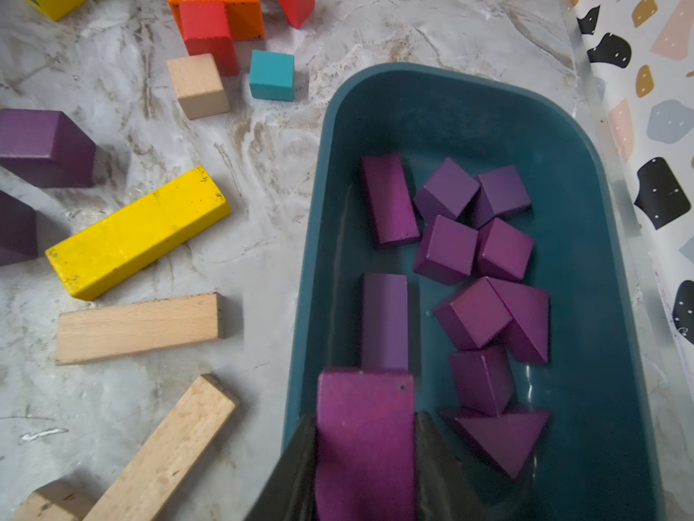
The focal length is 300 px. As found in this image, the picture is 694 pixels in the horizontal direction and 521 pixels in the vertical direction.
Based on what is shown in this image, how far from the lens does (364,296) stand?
17.8 centimetres

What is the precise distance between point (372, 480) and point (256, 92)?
0.230 m

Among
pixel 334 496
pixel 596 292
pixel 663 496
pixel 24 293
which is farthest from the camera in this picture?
pixel 24 293

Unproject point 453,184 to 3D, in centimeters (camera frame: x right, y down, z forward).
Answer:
(7.0, -4.6, 18.9)

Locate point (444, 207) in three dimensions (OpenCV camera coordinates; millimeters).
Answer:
(62, -31, 185)

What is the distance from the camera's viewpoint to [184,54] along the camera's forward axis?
22.7 centimetres

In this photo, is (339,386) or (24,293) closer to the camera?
(339,386)

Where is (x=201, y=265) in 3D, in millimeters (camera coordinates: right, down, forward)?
(-89, 3, 190)

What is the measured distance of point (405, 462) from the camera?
0.271ft

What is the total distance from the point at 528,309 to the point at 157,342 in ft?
0.681

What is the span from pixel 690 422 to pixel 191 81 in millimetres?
436

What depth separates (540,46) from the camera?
28.0 cm

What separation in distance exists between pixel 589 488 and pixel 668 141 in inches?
10.90

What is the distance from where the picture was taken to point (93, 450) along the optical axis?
0.160 metres

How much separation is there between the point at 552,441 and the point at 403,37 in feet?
1.001

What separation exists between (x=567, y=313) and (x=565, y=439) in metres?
0.065

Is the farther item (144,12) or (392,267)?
(144,12)

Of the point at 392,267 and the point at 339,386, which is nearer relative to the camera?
the point at 339,386

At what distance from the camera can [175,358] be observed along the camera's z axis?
0.175 m

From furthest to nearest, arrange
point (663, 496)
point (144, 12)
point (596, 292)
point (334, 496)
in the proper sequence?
point (144, 12)
point (596, 292)
point (663, 496)
point (334, 496)

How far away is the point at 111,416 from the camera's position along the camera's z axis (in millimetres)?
165

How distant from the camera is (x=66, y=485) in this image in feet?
0.508

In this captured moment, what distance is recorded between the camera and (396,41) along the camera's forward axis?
0.258 meters
